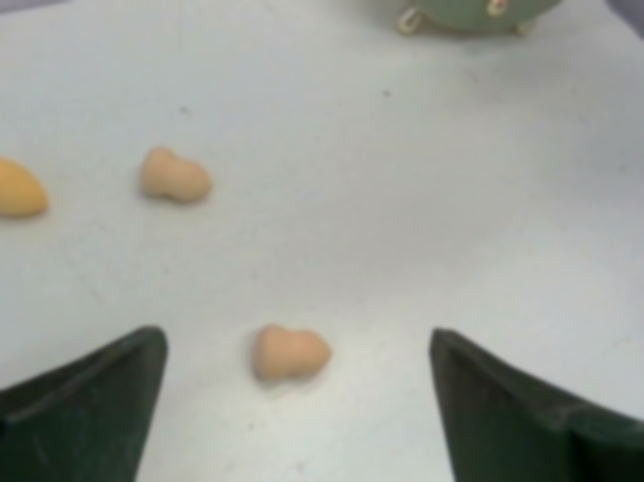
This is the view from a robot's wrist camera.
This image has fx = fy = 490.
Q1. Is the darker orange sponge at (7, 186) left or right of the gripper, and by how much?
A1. left by 22.0 cm

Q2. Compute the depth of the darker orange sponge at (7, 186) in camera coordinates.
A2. 35.4 cm

